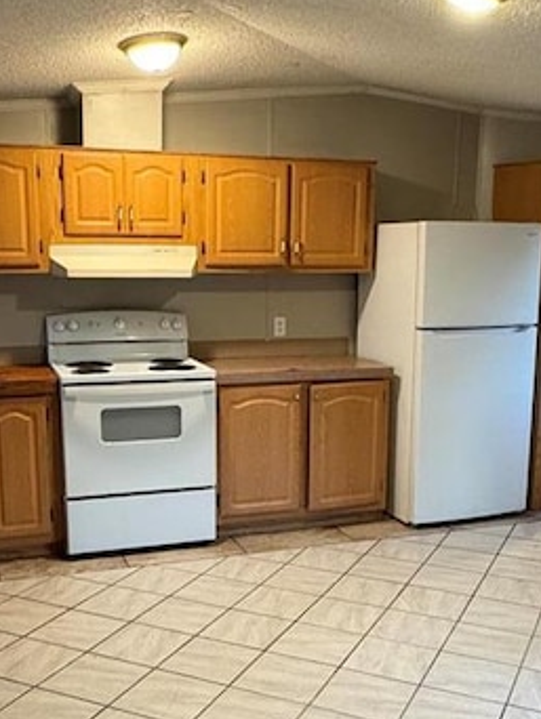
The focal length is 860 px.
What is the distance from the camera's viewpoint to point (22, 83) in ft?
13.6

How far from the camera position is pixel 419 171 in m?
5.07

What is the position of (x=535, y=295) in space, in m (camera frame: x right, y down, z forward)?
(1.43, -0.33, 4.69)

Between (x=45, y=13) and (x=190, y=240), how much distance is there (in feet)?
4.82

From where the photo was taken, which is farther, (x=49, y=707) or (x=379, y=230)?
(x=379, y=230)

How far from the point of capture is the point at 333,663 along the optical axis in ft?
9.96

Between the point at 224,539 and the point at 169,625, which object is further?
the point at 224,539

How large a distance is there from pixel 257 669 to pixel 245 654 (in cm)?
13

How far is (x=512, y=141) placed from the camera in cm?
521

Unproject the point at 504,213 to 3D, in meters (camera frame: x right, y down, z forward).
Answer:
(1.36, -0.83, 5.09)

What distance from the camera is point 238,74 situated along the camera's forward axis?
14.5 ft

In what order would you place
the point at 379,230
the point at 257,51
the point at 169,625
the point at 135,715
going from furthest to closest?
the point at 379,230 > the point at 257,51 > the point at 169,625 > the point at 135,715

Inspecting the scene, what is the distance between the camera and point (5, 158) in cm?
412

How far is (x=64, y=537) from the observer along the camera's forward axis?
4135mm

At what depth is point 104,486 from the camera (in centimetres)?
410

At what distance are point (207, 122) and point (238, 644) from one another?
9.20 feet

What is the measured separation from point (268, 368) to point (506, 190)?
1791mm

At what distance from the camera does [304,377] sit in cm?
448

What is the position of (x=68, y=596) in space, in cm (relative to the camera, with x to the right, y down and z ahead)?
(-88, 104, 366)

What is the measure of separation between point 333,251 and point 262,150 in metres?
0.70

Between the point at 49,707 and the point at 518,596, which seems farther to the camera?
the point at 518,596

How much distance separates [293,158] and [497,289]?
50.8 inches

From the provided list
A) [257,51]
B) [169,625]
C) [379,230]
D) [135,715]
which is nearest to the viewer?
[135,715]
